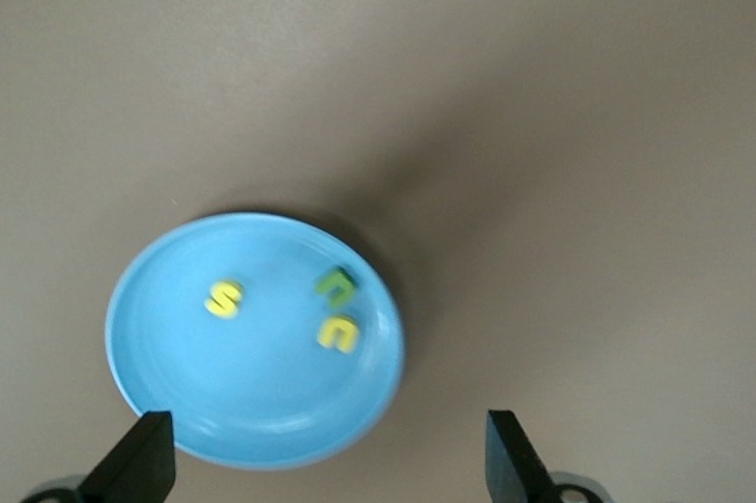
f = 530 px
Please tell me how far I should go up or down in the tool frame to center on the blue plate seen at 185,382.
down by 7.1cm
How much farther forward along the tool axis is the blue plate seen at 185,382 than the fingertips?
20.8cm
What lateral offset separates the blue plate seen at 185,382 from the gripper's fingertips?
left by 11.9cm
